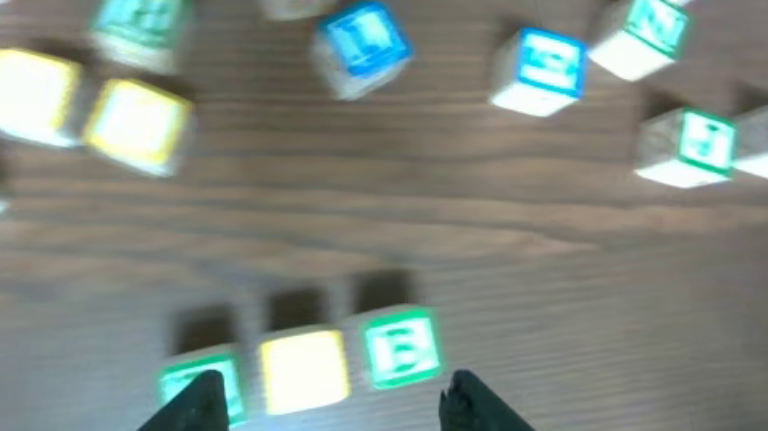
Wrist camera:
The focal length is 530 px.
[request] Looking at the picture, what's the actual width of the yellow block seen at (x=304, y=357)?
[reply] ~3.5 cm
